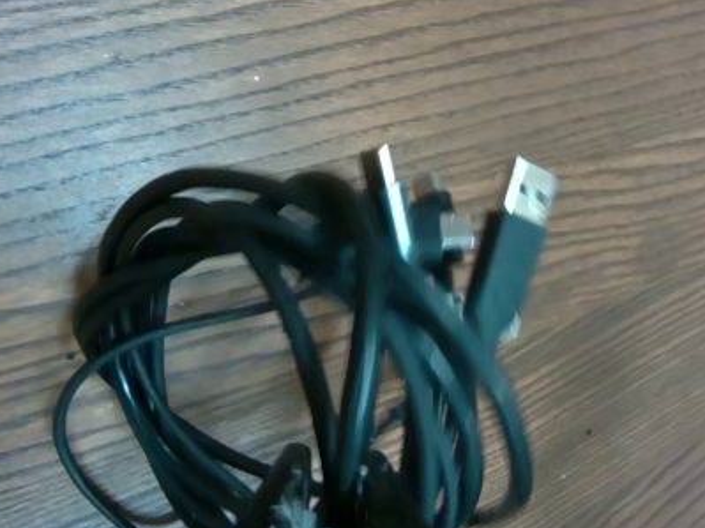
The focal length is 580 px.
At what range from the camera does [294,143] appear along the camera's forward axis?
21.0cm

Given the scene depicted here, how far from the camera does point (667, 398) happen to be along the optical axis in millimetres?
301

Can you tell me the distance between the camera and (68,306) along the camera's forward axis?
0.173m

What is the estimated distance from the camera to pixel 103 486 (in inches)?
6.90

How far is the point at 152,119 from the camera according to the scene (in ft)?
0.613

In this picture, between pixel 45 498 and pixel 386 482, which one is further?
pixel 45 498

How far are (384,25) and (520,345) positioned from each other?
0.147 metres

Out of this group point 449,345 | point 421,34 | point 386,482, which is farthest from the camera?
point 421,34

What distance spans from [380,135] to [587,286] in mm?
129

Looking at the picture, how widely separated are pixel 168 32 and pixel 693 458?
12.91 inches

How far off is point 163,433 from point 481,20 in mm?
211

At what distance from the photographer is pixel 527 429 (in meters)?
0.256

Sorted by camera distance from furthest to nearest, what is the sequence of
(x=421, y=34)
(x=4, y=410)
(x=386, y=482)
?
(x=421, y=34)
(x=4, y=410)
(x=386, y=482)

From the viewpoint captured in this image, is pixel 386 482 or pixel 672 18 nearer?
pixel 386 482

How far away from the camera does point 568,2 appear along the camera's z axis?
0.914ft

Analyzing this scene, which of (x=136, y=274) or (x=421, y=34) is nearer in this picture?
(x=136, y=274)

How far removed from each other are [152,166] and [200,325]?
5.4cm

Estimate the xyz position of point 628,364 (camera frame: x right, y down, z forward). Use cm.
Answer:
(13.8, 5.0, 28.8)

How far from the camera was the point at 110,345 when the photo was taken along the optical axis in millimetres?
170

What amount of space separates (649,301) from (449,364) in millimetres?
222

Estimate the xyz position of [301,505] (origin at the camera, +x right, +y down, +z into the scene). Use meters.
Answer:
(-0.007, 0.033, 0.077)

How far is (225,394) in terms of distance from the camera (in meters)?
0.194

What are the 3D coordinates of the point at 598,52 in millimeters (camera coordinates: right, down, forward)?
(122, -105, 287)
